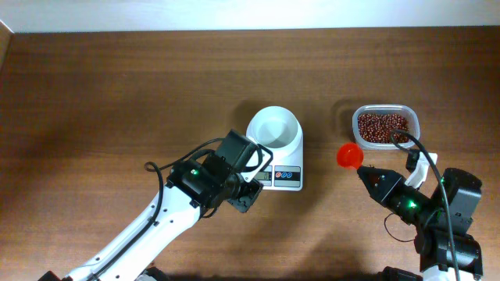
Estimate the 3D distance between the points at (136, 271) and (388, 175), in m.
0.48
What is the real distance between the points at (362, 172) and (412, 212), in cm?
13.6
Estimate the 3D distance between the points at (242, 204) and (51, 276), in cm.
34.8
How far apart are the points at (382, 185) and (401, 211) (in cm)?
5.9
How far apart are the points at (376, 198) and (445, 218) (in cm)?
11.9
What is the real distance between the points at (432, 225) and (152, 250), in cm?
44.0
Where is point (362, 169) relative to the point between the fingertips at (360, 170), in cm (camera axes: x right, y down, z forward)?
0.1, -0.2, -0.6
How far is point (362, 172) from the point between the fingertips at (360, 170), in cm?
1.0
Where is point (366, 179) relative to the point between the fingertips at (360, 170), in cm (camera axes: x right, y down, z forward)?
0.5, 1.5, -2.4
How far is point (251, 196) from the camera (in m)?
0.68
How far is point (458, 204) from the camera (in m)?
0.56
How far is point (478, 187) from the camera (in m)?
0.56
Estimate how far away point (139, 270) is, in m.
0.46
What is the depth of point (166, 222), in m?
0.48
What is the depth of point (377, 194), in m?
0.66
